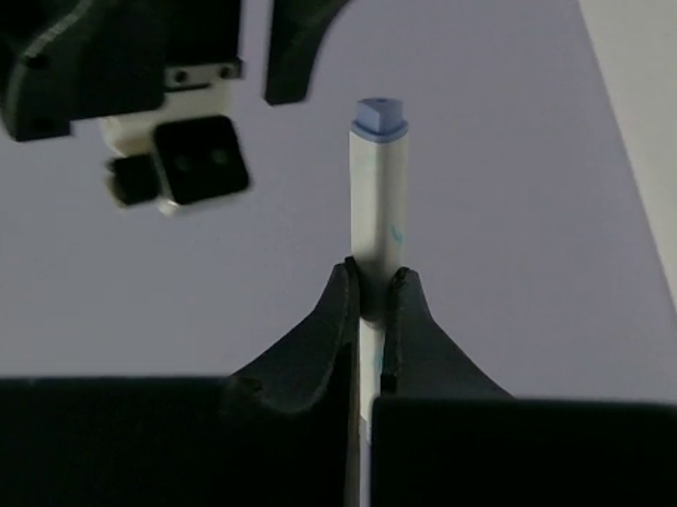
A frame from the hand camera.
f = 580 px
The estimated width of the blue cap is 0.010 metres.
